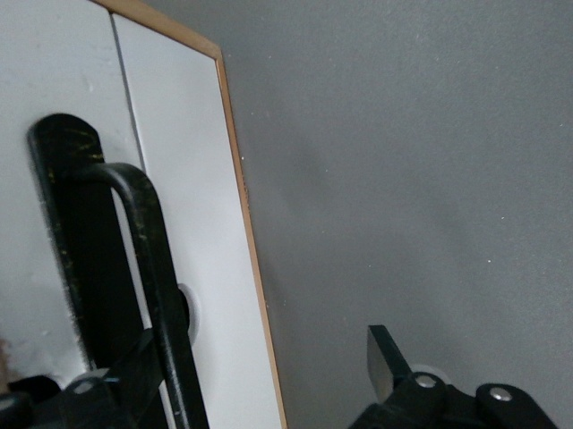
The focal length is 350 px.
How much distance separates the camera from the handle located at (147, 240) (inches)? Number only. 5.0
which one is more distant the surface at (512, 364) or the surface at (382, 343) surface at (512, 364)
Now determine: the surface at (527, 361) or the surface at (6, 285), which is farther from the camera? surface at (527, 361)
What's the depth to the surface at (329, 130) (inches)? Number only. 10.3
Need depth of the surface at (336, 24) from the camera. (Unit: inches) Number only. 9.7
How far would I have to move to get from the surface at (336, 24) to the handle located at (147, 240) in a straight line (inches)? Number only. 8.2
Depth to the surface at (105, 15), please. (Unit: inches) Number only. 6.4
